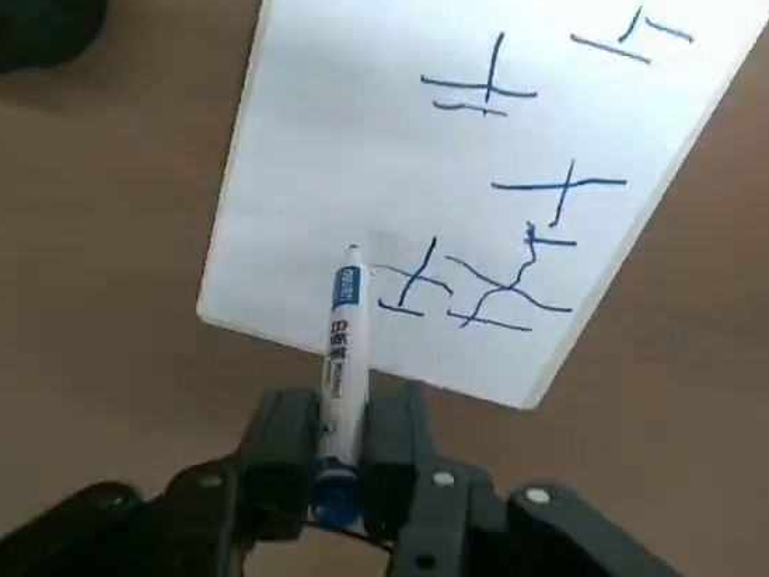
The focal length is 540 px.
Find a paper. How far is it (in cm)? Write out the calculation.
Pixel: (482, 86)
Edges: (252, 65), (679, 161)
Apparent span = √((679 − 252)² + (161 − 65)²) = 438 px
True span ≈ 21.9 cm
Depth = focal length × true span ÷ apparent span = 540 × 21.9 ÷ 438 = 27.0 cm
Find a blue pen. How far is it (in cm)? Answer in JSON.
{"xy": [345, 370], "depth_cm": 14.9}
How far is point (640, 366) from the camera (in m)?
0.332
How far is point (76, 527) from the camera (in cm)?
8.6
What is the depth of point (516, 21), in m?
0.247
